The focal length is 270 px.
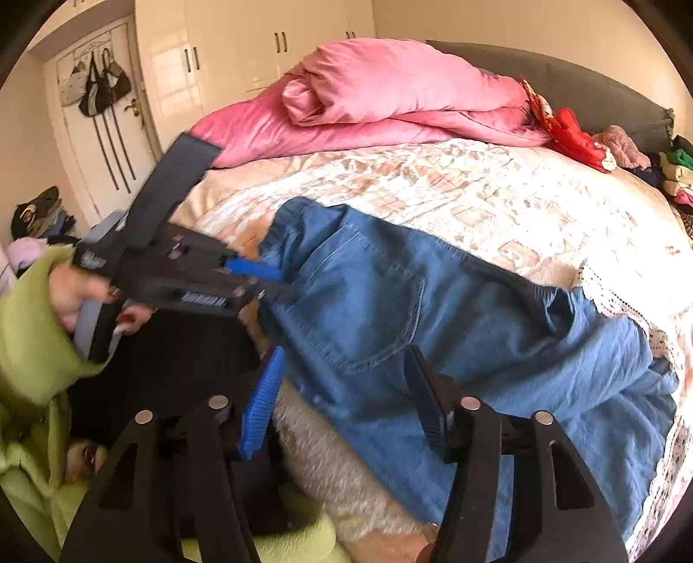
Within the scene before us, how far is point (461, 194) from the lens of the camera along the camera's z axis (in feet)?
1.162

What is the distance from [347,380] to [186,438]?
138 mm

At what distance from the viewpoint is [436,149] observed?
1.726ft

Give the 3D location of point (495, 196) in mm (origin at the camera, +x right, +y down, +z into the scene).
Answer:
(232, -135, 344)

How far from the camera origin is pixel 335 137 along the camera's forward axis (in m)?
0.576

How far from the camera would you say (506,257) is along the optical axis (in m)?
0.251

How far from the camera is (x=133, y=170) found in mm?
1803

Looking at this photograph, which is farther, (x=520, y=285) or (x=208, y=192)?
(x=208, y=192)

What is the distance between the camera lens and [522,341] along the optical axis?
15.9cm

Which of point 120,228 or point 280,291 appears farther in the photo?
point 280,291

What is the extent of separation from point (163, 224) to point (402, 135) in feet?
2.143

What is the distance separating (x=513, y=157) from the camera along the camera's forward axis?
45.6 cm

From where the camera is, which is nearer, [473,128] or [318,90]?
[318,90]

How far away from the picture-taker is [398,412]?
161mm

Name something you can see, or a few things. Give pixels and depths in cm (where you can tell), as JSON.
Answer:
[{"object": "pink duvet", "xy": [390, 95], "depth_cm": 44.7}, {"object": "green sleeve", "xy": [30, 328]}, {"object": "pants", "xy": [455, 312], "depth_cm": 19.0}, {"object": "door", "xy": [79, 138]}]

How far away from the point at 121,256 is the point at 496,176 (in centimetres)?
54.5

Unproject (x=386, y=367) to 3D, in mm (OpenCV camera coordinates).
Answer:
(30, 58, 180)

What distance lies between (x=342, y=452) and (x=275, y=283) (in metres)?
0.140
